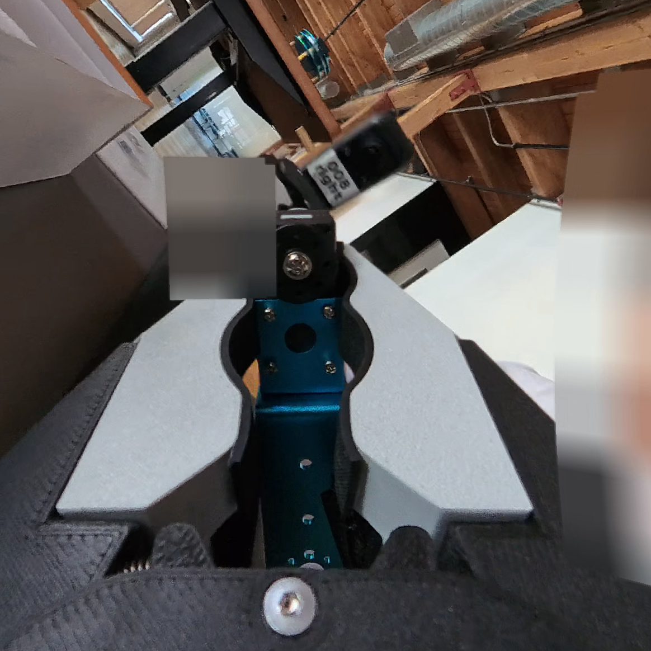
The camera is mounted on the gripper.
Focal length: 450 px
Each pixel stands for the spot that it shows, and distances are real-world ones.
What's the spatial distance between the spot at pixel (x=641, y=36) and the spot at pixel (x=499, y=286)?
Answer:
6.4 feet.
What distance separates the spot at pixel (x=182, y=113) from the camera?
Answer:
6.0 feet.
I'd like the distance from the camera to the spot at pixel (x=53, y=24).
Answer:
0.9 feet.
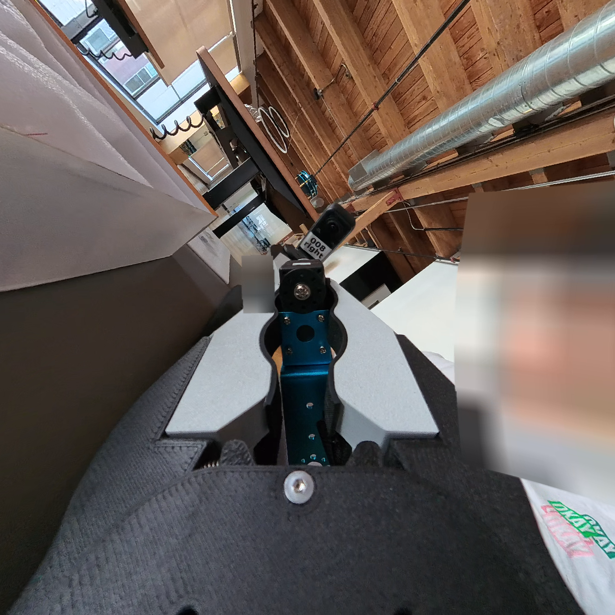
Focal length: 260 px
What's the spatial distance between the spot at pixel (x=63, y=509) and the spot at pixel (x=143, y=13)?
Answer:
20.2 feet.
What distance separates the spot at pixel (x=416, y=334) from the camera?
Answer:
11.3 feet.
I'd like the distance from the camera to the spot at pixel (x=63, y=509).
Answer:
0.3 feet.
